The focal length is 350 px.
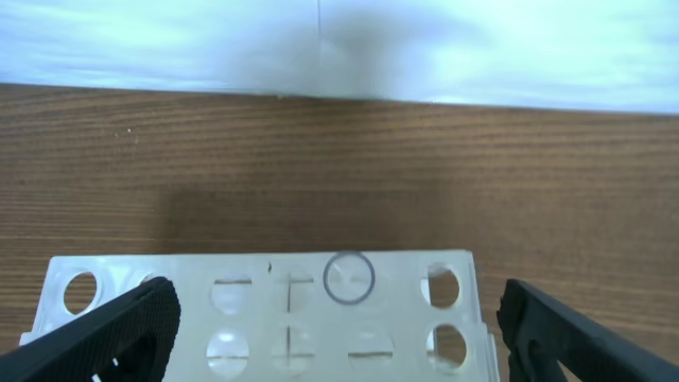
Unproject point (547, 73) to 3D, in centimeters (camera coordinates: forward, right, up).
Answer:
(24.2, 14.7, 8.5)

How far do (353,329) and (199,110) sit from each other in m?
0.213

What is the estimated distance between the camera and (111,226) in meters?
0.241

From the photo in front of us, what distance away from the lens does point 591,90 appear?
0.256 m

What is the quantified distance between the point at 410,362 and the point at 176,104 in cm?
24.9

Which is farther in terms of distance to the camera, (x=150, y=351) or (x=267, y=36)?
(x=267, y=36)

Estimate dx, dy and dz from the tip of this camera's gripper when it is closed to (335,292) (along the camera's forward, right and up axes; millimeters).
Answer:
(42, -1, -9)

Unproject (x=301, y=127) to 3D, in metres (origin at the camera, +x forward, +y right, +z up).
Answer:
(0.269, -0.028, 0.052)

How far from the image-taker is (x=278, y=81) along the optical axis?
26.4 centimetres

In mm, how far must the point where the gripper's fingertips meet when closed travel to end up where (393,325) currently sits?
51

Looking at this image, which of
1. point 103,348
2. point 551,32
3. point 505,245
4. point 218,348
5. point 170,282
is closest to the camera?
point 103,348

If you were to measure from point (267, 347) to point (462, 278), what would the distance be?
0.084 m

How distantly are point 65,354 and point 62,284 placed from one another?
0.101 meters

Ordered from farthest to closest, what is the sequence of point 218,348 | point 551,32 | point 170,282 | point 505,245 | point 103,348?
point 505,245 → point 551,32 → point 218,348 → point 170,282 → point 103,348

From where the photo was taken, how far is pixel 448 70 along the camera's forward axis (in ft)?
0.804

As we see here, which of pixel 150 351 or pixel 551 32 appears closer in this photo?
pixel 150 351

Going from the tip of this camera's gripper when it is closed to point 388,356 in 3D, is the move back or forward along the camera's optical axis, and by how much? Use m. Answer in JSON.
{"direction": "forward", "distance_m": 0.038}

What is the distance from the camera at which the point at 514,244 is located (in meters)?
0.243

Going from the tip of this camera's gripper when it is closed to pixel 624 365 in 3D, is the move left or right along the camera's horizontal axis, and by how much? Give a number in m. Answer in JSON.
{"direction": "right", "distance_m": 0.049}

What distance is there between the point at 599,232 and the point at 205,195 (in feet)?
0.934

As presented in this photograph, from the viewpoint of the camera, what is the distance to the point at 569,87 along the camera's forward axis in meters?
0.253

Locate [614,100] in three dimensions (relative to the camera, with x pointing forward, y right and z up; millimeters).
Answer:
(265, 213, 72)

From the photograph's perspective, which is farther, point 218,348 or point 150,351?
point 218,348

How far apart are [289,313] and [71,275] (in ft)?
0.298

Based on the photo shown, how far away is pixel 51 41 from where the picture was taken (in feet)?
0.773

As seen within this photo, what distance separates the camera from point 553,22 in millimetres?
203

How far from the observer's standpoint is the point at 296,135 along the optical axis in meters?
0.267
